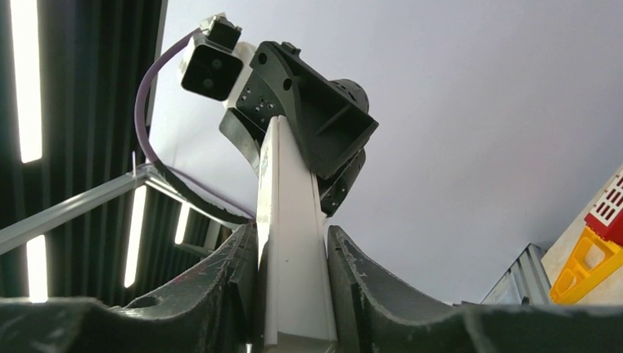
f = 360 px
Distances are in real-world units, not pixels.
### how far is it the spot at pixel (395, 128) to the spot at pixel (155, 248)
Use a full sentence.
The vector from the spot at pixel (395, 128) to the spot at pixel (155, 248) has a length of 153.9 inches.

### Could you estimate how far the spot at pixel (155, 248) is from the camera? Use a full sentence.
The spot at pixel (155, 248) appears at a camera distance of 156.8 inches.

### Going by depth from the camera, is the spot at pixel (120, 56) the nearer one relative to the spot at pixel (360, 299)? True or false?
False.

